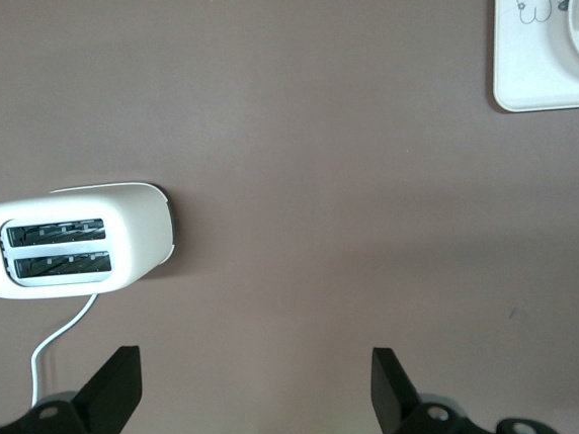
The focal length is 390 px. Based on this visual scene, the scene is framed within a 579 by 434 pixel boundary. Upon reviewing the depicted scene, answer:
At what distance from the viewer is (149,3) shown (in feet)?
1.906

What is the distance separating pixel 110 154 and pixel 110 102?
80 millimetres

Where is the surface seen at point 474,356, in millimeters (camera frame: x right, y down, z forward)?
(306, 232, 649)

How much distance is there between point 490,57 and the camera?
1.889 feet

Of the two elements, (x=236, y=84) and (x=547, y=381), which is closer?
(x=236, y=84)

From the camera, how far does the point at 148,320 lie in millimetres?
662

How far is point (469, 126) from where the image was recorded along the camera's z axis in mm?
592

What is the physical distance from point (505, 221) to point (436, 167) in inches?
5.42

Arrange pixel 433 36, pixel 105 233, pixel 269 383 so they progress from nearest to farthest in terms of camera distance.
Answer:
pixel 105 233
pixel 433 36
pixel 269 383

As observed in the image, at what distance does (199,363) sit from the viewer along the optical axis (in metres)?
0.671

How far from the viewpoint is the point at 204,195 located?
62.4 cm

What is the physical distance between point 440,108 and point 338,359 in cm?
43.2

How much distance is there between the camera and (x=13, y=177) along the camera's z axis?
631mm

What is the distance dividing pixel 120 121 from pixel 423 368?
25.07 inches

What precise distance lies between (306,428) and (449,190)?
0.472 meters

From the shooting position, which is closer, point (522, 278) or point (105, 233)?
point (105, 233)

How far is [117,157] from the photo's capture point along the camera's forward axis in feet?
2.032

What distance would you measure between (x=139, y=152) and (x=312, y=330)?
404 millimetres

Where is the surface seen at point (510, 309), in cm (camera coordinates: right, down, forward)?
(35.6, 14.9, 63.4)

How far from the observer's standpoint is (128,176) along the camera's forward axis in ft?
2.046

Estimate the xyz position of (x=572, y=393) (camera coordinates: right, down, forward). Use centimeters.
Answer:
(46.9, 29.3, 65.3)

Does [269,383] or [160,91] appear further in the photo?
[269,383]

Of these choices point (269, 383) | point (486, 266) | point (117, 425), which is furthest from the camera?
point (269, 383)
